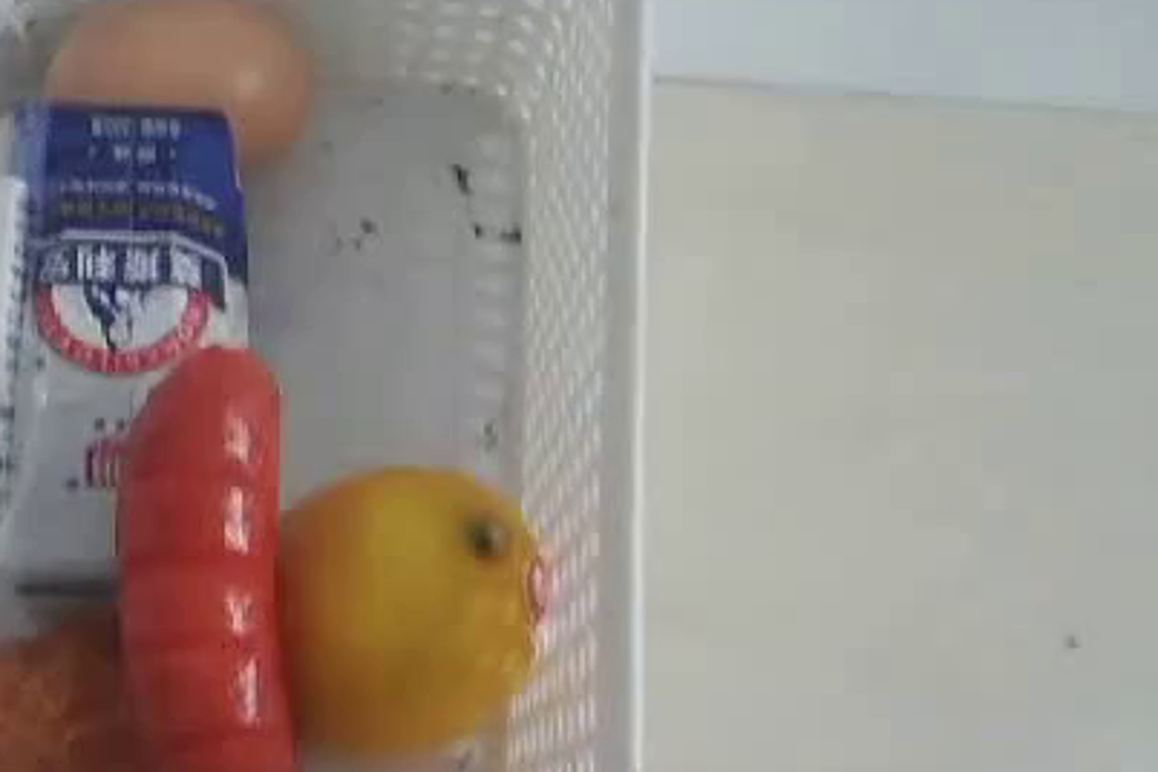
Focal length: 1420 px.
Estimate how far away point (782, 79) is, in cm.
35.6
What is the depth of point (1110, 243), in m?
0.36
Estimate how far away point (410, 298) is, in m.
0.33
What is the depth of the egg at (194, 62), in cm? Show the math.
Real size ≈ 5.3 cm
Opposite edges: (75, 19), (310, 104)
Apparent size = √((310 - 75)² + (104 - 19)²) = 250 px
Distance from the camera = focal length × real size / apparent size = 1420 × 5.3 / 250 = 30.1 cm
